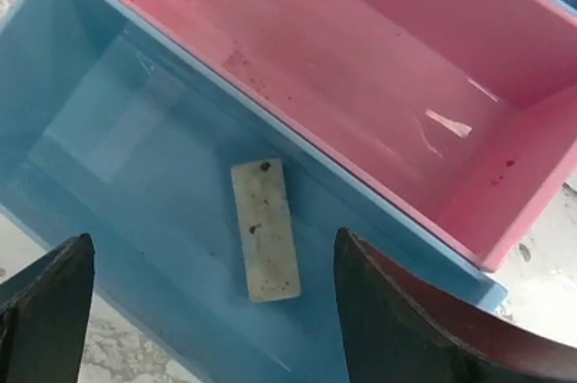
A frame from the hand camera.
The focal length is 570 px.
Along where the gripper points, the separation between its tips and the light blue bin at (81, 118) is 95 millimetres.
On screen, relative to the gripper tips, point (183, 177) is higher.
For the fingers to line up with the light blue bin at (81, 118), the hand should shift 58 millimetres to the left.
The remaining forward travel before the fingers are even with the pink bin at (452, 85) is 93 millimetres.
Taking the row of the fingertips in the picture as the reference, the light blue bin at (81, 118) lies above it.
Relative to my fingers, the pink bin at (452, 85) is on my right.
